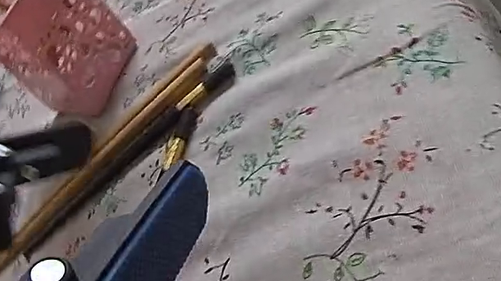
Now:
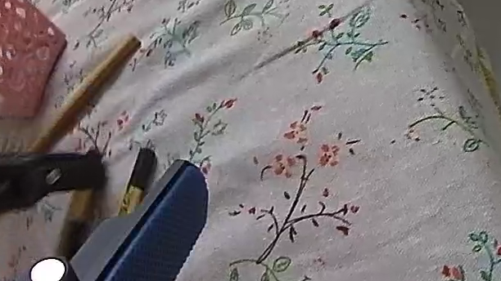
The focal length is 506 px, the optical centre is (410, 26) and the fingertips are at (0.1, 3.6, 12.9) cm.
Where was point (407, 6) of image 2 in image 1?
[480, 30]
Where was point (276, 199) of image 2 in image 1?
[353, 200]
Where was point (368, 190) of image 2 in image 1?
[444, 192]
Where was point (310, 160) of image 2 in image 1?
[388, 165]
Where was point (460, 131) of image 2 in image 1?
out of view
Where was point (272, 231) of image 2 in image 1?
[348, 229]
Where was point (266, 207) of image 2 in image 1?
[343, 207]
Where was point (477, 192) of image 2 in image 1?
out of view
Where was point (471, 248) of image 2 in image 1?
out of view
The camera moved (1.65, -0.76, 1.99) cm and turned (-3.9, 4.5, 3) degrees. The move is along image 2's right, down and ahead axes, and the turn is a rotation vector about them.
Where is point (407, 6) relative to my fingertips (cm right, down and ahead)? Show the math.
Same point in image 1: (480, 30)
Lens distortion: small
Without the rotation = (480, 30) rotated by (3.9, -4.5, -3) degrees = (439, -7)
Parallax in x = 439 - 407 = 32 px
Pixels from centre = 439 - 410 = 29 px
Depth = (focal length * move right - pixels from centre * move ahead) / parallax = (506 * 1.65 - 29 * 1.99) / 32 = (834.9 - 57.71) / 32 = 777.19 / 32 = 24.3 cm
Right of the camera = (x - centre x) * depth / focal length = (407 - 410) * 24.3 / 506 = -0.1 cm
Down from the camera = (y - centre y) * depth / focal length = (6 - 26) * 24.3 / 506 = -1.0 cm
Offset = (right, down, depth) - fingertips = (-0.1, -1.0, 24.3) - (0.1, 3.6, 12.9) = (-0.2, -4.6, 11.4) cm
Between the fingers? no
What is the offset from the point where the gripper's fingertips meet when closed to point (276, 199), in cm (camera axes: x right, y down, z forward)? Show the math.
Same point in image 1: (353, 200)
Lens distortion: too large to triangulate
Estimated depth ≈ 18.8 cm
Right of the camera ≈ -5.4 cm
Down from the camera ≈ 6.9 cm
Offset = (right, down, depth) - fingertips = (-5.4, 6.9, 18.8) - (0.1, 3.6, 12.9) = (-5.5, 3.3, 5.9) cm
Between the fingers? no
